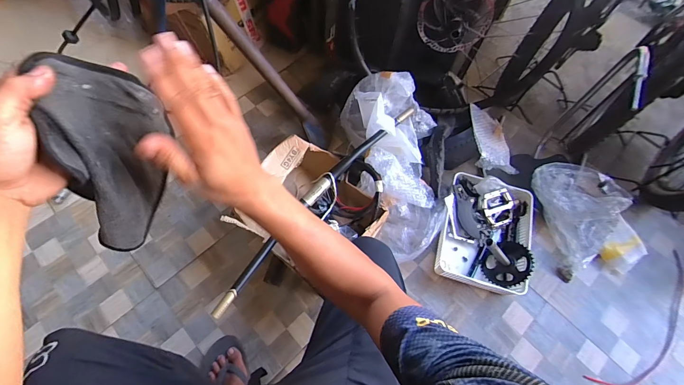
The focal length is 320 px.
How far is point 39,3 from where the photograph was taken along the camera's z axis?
1.36 m

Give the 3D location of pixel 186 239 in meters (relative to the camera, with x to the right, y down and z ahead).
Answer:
(-0.469, 0.142, 0.977)

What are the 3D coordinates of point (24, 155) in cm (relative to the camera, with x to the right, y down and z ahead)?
(-26.8, -3.2, 27.4)

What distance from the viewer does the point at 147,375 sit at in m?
0.51

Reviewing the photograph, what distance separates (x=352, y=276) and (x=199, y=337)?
65.1 centimetres

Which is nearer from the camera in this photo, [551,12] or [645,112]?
[551,12]

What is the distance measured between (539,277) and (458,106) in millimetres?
581

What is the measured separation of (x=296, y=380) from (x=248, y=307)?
0.38m

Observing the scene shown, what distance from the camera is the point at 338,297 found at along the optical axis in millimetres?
436

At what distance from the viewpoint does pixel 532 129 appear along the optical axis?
1171 millimetres

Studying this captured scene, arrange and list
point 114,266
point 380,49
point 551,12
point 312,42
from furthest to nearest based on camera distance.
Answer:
point 312,42 → point 380,49 → point 114,266 → point 551,12

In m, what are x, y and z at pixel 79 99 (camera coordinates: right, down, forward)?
(-0.251, -0.089, 0.310)

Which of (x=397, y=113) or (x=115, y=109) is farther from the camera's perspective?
(x=397, y=113)

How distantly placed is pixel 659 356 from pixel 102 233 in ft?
4.18

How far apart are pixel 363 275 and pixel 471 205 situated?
655 mm

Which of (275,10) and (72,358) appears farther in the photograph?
(275,10)

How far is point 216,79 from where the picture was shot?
352mm

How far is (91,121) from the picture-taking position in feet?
1.05

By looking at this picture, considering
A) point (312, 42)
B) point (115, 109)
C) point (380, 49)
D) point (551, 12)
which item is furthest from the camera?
point (312, 42)

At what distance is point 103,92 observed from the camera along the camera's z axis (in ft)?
1.07

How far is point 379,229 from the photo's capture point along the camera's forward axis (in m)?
1.00

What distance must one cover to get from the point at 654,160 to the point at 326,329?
1.40 metres

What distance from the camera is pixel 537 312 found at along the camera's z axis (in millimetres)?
911
